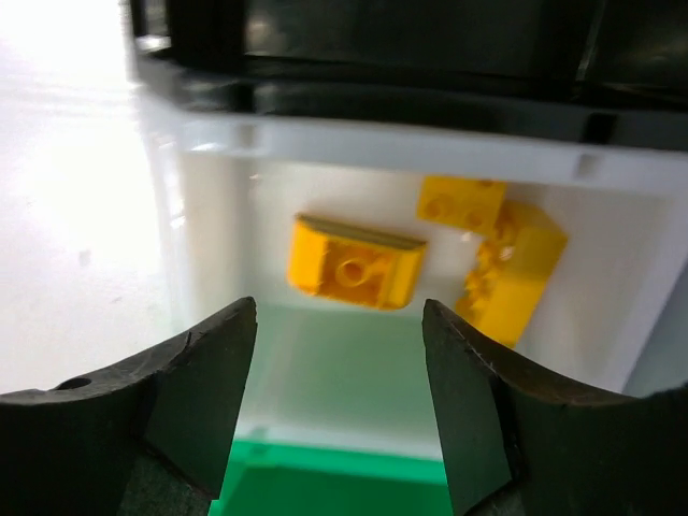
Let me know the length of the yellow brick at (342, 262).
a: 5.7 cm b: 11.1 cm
a
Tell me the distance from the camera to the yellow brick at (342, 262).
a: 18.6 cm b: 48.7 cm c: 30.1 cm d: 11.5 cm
a
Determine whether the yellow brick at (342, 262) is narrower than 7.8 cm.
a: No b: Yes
b
